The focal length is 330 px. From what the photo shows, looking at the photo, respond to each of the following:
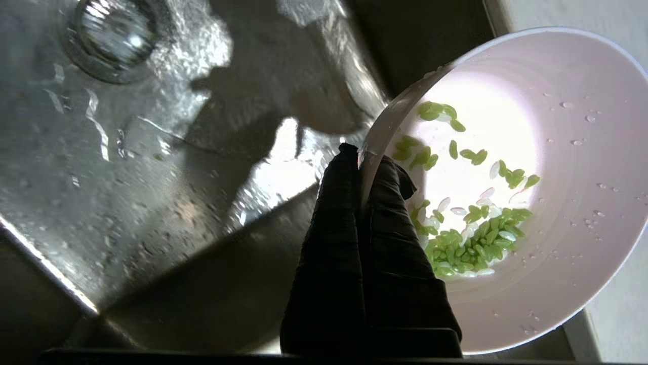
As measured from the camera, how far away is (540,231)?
0.162 meters

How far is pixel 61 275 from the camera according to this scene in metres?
0.414

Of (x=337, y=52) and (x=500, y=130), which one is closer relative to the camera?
(x=500, y=130)

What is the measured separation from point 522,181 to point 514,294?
56 mm

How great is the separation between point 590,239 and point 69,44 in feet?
1.508

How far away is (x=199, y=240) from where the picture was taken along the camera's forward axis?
0.441 m

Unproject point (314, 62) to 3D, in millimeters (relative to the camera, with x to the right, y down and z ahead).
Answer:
(-10, -149, 395)

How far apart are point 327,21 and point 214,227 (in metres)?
0.293

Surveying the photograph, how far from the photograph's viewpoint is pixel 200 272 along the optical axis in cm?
44.5

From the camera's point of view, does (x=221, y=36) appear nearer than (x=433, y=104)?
No

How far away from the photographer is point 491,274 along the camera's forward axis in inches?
6.53

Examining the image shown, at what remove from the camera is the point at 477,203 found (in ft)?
0.543

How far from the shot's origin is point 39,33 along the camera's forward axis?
0.329 metres

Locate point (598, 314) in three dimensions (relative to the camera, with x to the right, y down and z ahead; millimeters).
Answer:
(268, 124, 319)

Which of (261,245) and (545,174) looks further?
(261,245)

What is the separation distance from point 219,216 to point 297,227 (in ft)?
0.343

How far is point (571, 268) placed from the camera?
5.92 inches

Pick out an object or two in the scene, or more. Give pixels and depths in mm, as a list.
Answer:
- bowl (571,168): 154 mm
